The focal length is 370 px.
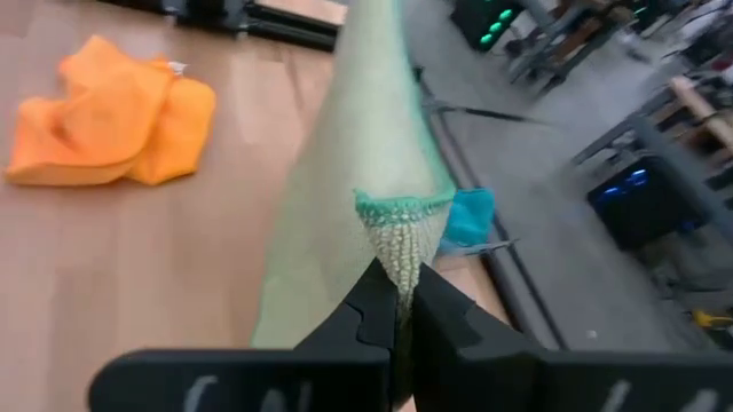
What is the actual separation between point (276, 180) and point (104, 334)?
253mm

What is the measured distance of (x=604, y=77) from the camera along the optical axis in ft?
15.045

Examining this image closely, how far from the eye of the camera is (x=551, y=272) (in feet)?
6.981

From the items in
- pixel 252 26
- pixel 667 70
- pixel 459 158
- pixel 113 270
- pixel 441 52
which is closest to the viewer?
pixel 113 270

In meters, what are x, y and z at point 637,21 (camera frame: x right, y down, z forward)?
(2.679, -1.817, 3.614)

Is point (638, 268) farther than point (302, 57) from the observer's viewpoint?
Yes

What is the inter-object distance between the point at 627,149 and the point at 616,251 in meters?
0.976

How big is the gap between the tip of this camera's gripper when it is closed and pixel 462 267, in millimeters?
479

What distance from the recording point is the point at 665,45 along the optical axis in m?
4.009

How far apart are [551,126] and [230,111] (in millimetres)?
3378

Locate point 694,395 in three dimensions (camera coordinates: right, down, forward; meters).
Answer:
(0.031, 0.018, 0.035)

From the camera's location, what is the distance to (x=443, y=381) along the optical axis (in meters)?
0.069

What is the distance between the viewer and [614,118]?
13.374ft

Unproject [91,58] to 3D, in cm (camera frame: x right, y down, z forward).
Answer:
(-30.0, -16.1, 40.2)

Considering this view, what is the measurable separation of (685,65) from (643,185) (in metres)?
2.343

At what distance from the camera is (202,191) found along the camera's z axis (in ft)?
1.430

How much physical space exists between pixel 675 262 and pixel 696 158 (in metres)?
0.788

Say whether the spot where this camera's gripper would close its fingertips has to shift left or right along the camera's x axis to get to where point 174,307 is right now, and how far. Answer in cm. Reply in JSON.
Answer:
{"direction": "left", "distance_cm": 19.5}

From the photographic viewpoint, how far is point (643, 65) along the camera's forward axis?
168.51 inches

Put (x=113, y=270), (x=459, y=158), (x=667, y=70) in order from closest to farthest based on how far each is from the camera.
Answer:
(x=113, y=270)
(x=459, y=158)
(x=667, y=70)

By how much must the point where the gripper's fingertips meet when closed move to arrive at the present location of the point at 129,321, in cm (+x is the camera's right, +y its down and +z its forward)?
(-22.4, 8.6, 22.4)

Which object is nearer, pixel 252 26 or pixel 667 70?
pixel 252 26

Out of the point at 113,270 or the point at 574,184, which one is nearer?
the point at 113,270

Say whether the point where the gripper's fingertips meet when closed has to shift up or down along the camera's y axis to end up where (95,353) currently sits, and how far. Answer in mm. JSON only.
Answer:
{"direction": "down", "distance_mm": 106}

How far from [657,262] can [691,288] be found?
25.6 centimetres

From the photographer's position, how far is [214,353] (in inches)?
1.36

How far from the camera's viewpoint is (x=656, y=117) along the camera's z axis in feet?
9.471
